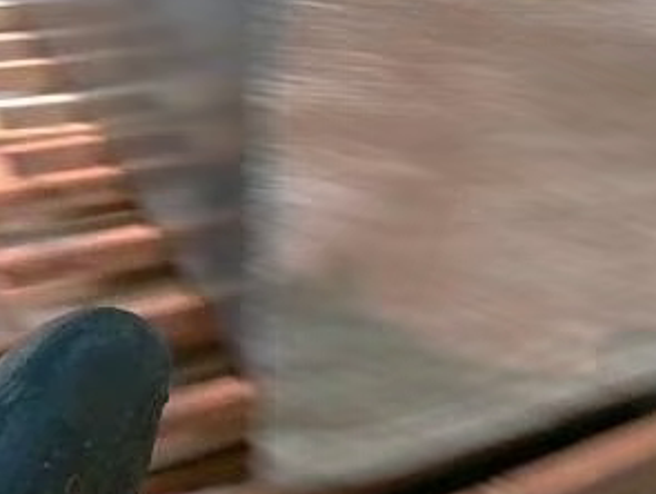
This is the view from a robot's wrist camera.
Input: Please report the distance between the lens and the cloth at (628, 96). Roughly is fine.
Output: 22 cm
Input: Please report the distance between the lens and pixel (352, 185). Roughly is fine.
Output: 20 cm
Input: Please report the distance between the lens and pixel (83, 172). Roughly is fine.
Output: 39 cm
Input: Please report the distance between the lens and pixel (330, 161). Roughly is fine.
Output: 20 cm
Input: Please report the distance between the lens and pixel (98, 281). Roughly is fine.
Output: 34 cm
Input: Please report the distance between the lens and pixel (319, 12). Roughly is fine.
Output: 18 cm
